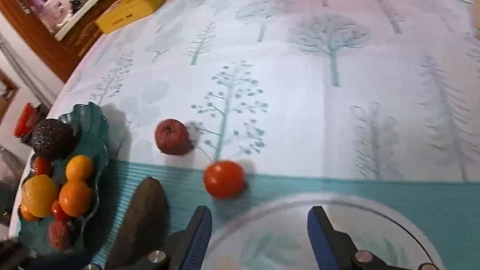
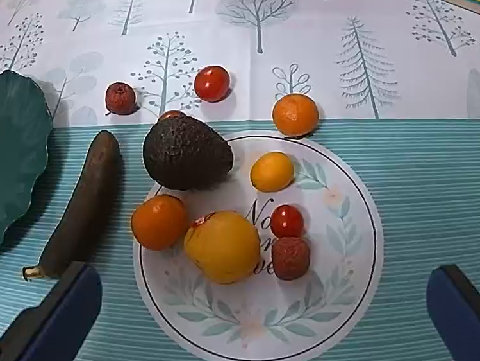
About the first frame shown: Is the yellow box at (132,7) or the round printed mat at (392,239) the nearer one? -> the round printed mat
